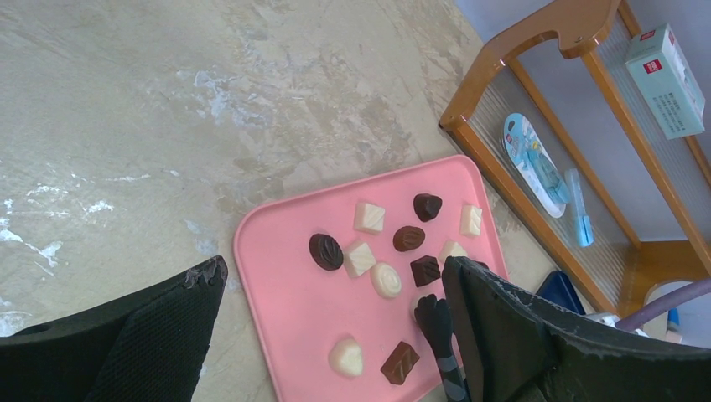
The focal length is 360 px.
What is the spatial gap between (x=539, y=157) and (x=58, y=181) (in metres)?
0.52

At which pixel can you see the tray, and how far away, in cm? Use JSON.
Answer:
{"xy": [285, 285], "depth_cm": 30.0}

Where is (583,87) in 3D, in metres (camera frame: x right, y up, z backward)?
(0.315, 0.165, -0.504)

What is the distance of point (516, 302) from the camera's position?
0.10 metres

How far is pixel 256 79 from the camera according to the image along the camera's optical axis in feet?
1.02

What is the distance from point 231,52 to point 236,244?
0.16 m

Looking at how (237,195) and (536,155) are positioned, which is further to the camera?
(536,155)

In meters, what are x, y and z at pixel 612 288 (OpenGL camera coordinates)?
(0.415, -0.139, -0.588)

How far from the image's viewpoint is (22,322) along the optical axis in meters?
0.21

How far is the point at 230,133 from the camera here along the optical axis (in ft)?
0.96

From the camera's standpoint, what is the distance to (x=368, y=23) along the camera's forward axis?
0.39 metres

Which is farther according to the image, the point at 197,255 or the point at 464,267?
the point at 197,255

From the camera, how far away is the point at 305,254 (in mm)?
313

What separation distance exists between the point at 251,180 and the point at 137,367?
0.22 m

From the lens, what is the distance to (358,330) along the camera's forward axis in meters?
0.33

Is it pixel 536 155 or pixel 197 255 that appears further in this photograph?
pixel 536 155

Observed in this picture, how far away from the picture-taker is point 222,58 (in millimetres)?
297

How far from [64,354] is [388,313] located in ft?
1.01
